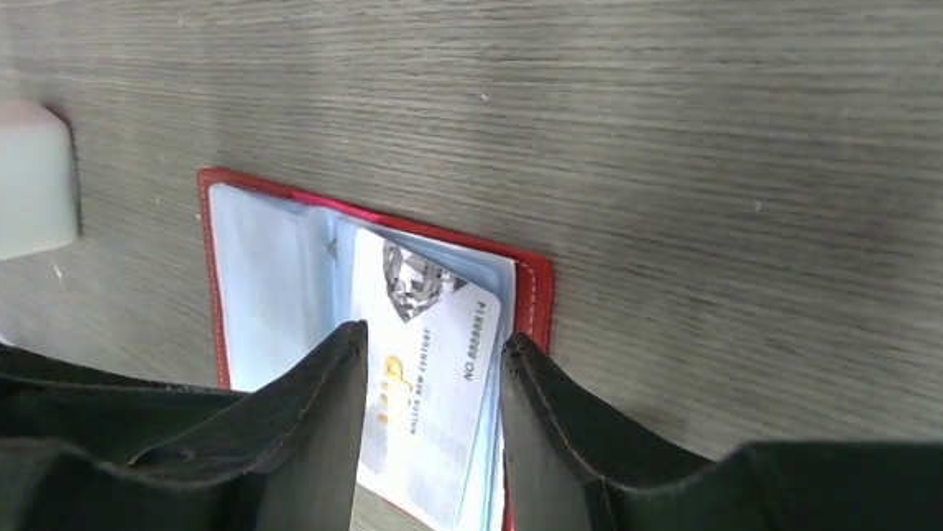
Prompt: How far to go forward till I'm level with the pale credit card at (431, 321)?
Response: 0.024 metres.

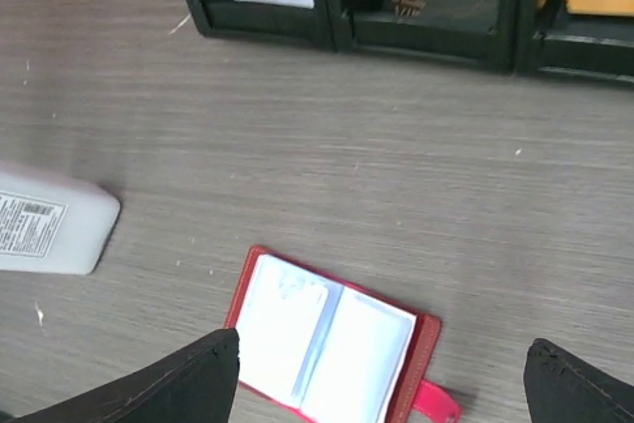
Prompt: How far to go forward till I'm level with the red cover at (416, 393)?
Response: 0.079 metres.

